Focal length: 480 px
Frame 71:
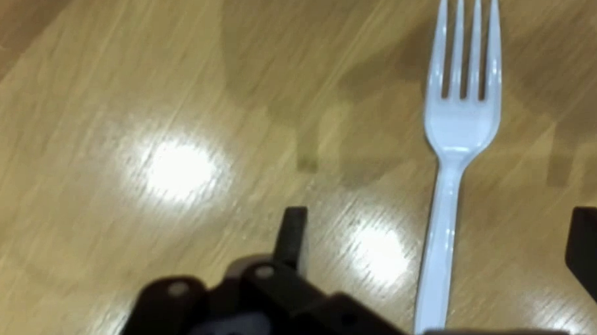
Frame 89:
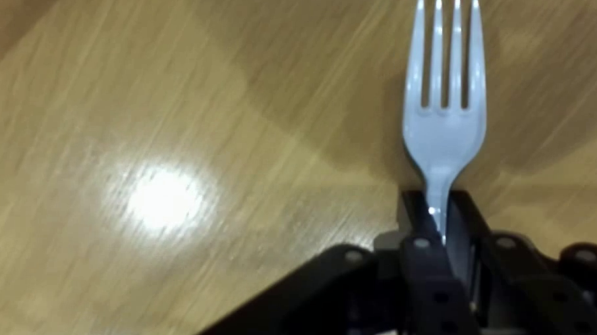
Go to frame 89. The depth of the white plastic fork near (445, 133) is 15.9 cm.
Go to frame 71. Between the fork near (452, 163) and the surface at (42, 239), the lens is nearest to the fork near (452, 163).
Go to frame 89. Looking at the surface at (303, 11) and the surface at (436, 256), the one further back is the surface at (303, 11).
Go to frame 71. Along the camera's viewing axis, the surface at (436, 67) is 16.0 cm out.
